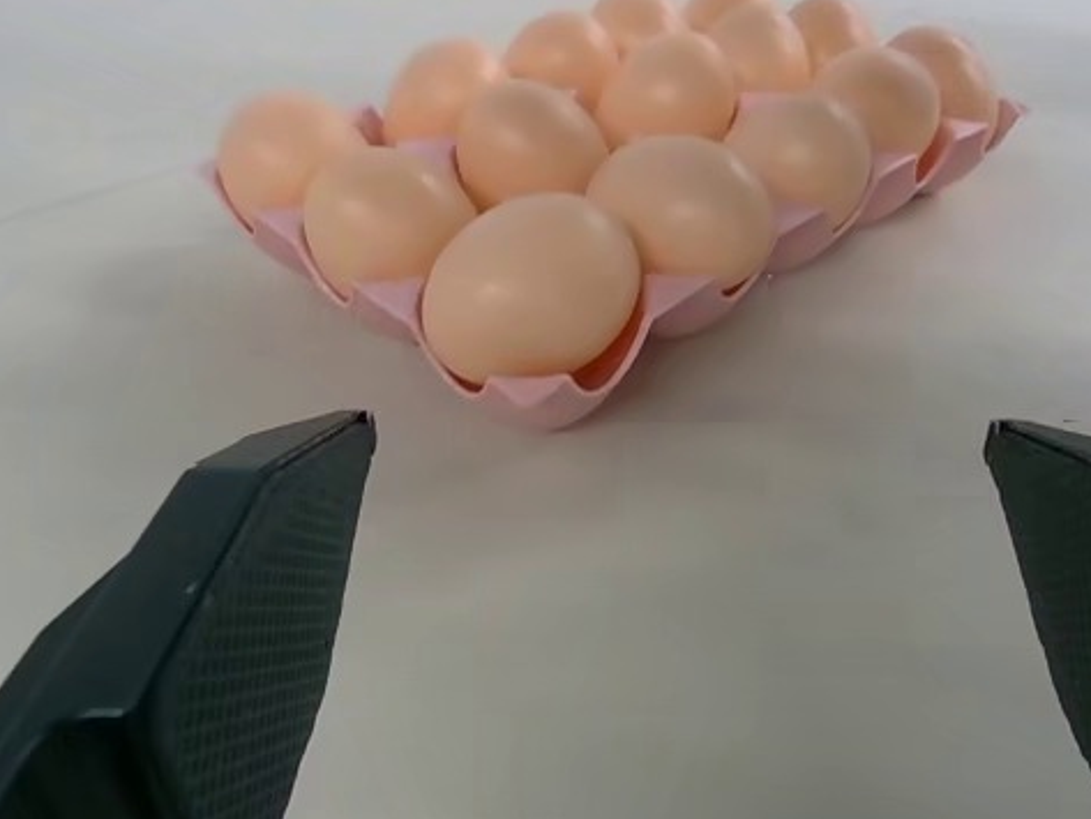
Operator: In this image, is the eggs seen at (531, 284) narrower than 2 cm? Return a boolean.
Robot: False
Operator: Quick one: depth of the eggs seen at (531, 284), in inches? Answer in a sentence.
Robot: The eggs seen at (531, 284) appears at a camera distance of 6.8 in.
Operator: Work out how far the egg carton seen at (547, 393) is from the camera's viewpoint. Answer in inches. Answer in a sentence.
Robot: The distance from the camera to the egg carton seen at (547, 393) is 6.9 in.
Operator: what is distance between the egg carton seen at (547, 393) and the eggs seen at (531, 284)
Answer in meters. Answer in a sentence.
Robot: Between the egg carton seen at (547, 393) and the eggs seen at (531, 284), the distance is 0.021 m.
